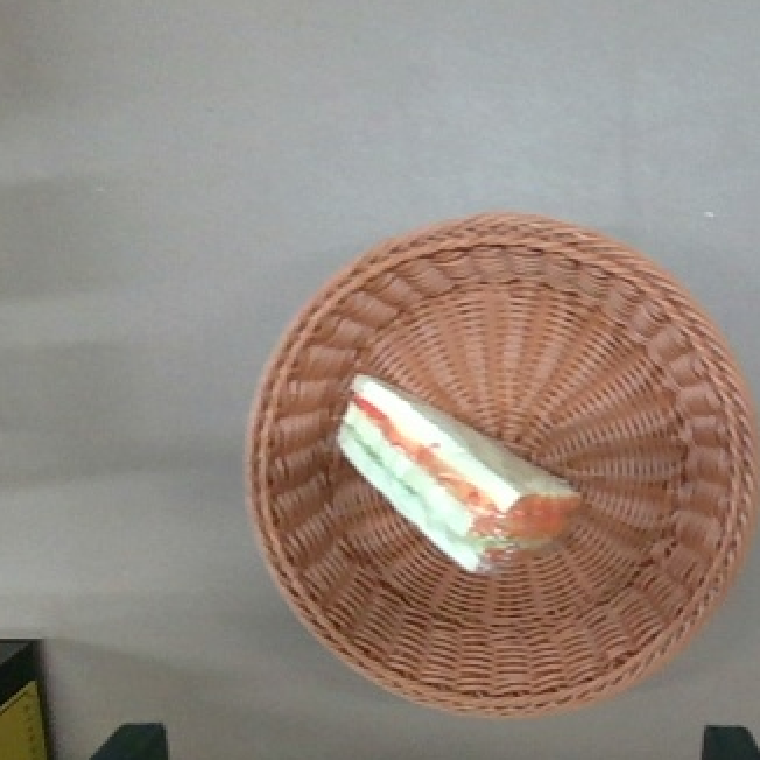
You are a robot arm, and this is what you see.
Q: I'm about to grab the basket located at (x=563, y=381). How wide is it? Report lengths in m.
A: 0.291 meters
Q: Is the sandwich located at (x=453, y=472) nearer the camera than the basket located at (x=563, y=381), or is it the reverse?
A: the sandwich
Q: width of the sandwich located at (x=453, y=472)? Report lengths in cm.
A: 6.2 centimeters
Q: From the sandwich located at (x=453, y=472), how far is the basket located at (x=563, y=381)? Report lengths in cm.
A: 11.4 centimeters
